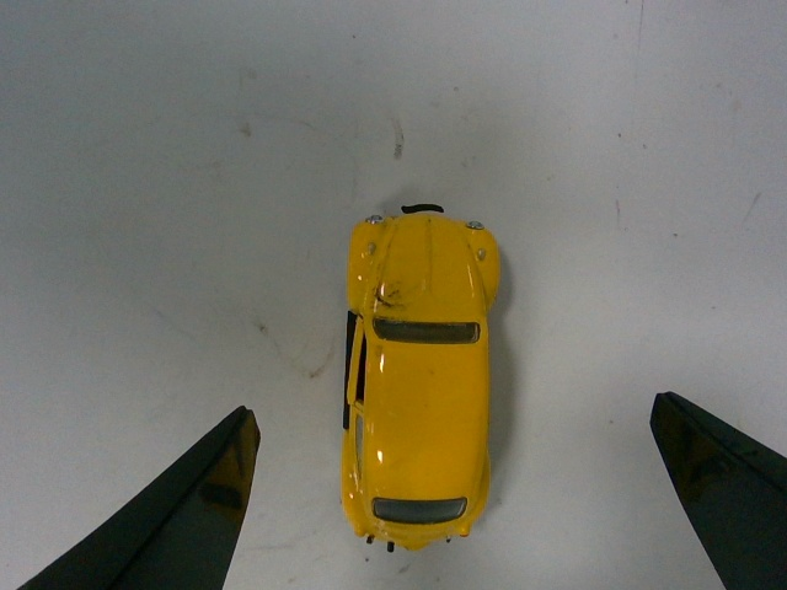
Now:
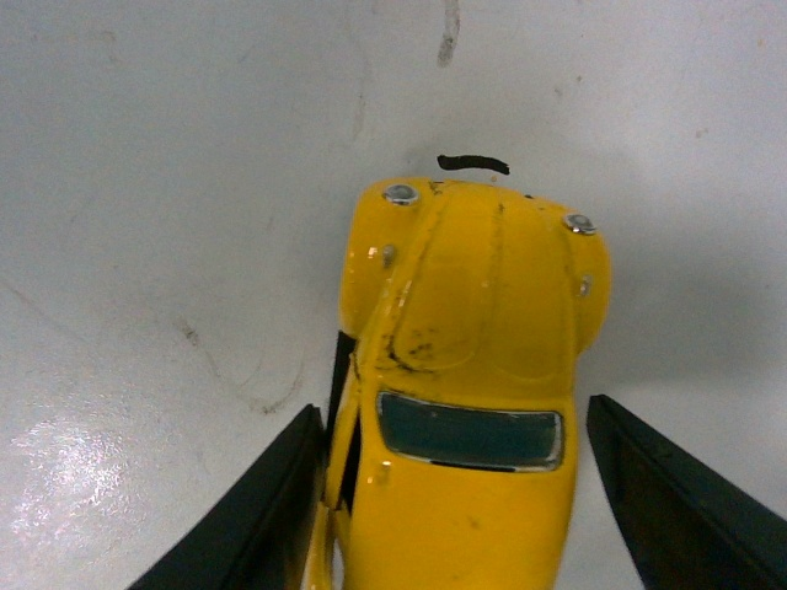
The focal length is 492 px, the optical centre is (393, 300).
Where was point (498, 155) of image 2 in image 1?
[436, 202]
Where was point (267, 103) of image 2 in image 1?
[301, 189]
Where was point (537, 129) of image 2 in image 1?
[456, 186]
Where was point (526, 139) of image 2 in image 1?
[451, 192]
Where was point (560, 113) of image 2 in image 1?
[467, 176]
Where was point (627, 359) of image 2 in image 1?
[540, 316]
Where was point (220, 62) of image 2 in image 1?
[274, 171]
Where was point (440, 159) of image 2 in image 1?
[403, 208]
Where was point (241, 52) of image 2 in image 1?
[286, 164]
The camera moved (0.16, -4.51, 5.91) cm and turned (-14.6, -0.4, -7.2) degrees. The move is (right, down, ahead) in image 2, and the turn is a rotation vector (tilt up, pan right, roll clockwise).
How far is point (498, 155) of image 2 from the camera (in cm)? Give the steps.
Match in image 1: (436, 202)
Lens distortion: small
Corrected for the turn = (436, 202) rotated by (14.6, 0.4, 7.2) degrees = (465, 69)
Disparity in y = 69 - 155 = -86 px
Pixels from centre = 69 - 300 = -231 px
Depth = (focal length * move down - pixels from centre * move ahead) / disparity = (492 * (-4.51) - (-231) * 5.91) / (-86) = (-2218.92 - (-1365.21)) / (-86) = -853.71 / (-86) = 9.9 cm
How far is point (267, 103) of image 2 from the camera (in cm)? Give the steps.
Match in image 1: (301, 189)
Lens distortion: small
Corrected for the turn = (301, 189) rotated by (14.6, 0.4, 7.2) degrees = (320, 34)
Disparity in y = 34 - 103 = -69 px
Pixels from centre = 34 - 300 = -266 px
Depth = (focal length * move down - pixels from centre * move ahead) / disparity = (492 * (-4.51) - (-266) * 5.91) / (-69) = (-2218.92 - (-1572.06)) / (-69) = -646.86 / (-69) = 9.4 cm
